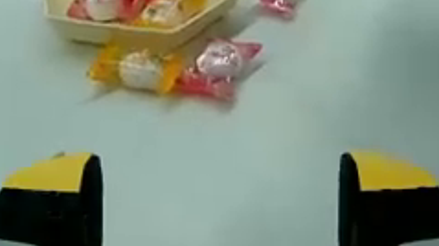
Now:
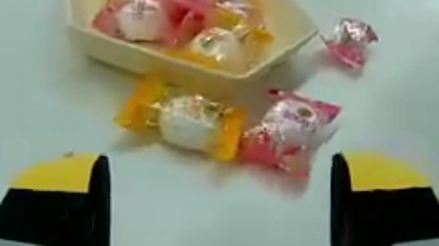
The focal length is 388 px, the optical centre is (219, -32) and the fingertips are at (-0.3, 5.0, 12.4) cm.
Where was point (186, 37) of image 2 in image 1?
[138, 11]
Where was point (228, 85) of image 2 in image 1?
[169, 40]
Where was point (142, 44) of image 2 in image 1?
[106, 22]
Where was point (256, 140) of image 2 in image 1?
[190, 76]
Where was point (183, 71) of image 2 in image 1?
[134, 34]
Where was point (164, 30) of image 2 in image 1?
[121, 9]
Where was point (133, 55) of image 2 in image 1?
[98, 31]
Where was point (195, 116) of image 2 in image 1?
[142, 64]
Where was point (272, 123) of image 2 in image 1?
[204, 63]
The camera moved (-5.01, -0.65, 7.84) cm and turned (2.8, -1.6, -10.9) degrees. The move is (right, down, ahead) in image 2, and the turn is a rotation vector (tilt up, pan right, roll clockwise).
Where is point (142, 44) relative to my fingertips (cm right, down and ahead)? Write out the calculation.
Match in image 1: (106, 22)
Lens distortion: too large to triangulate
Depth ≈ 27.8 cm
Right of the camera ≈ -5.6 cm
Down from the camera ≈ 5.6 cm
From the fingertips = (right, down, depth) - fingertips = (-5.6, 5.6, 27.8) - (-0.3, 5.0, 12.4) = (-5.3, 0.6, 15.4) cm
Between the fingers? no
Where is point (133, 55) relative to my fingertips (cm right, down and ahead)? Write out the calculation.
Match in image 1: (98, 31)
Lens distortion: too large to triangulate
Depth ≈ 23.1 cm
Right of the camera ≈ -5.3 cm
Down from the camera ≈ 5.4 cm
From the fingertips = (right, down, depth) - fingertips = (-5.3, 5.4, 23.1) - (-0.3, 5.0, 12.4) = (-5.0, 0.4, 10.7) cm
Between the fingers? no
